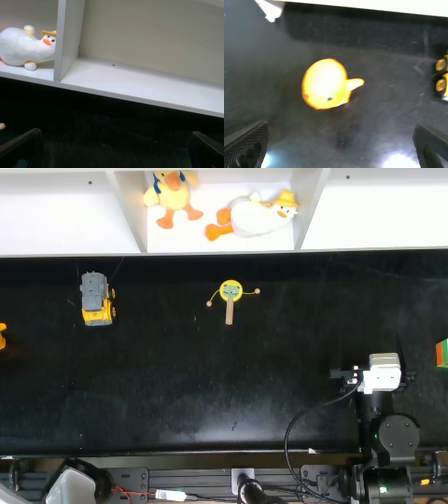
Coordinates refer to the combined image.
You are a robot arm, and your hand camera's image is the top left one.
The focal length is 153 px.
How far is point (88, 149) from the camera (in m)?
0.27
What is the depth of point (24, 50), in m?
0.27
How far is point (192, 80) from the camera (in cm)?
45.1
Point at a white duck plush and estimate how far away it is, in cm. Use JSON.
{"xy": [26, 47], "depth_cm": 27.4}
